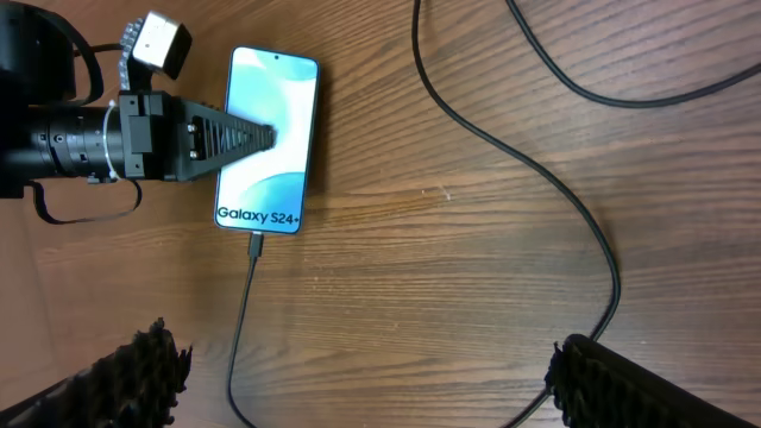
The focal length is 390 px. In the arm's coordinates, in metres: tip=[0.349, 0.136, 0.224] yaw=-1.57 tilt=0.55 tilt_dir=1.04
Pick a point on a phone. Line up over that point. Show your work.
Phone: at (274, 81)
Where the gripper would land: (520, 216)
Error right in the picture ≈ -0.205 m
Error up in the picture ≈ 0.109 m
Picture right, in the arm's axes = (cos(yaw), sin(yaw)) = (cos(-1.57), sin(-1.57)) = (0.001, -1.000)
Picture up, in the arm's axes = (-sin(yaw), cos(yaw)) = (1.000, 0.001)
Move = error right × picture right + error up × picture up = -0.205 × (0.001, -1.000) + 0.109 × (1.000, 0.001) = (0.109, 0.205) m
Target = tip + move = (0.349, 0.136) + (0.109, 0.205) = (0.458, 0.341) m
Distance to move = √(0.109² + 0.205²) = 0.232 m
Lined up to begin with (within 0.02 m)? 0.232 ≥ 0.02, so no
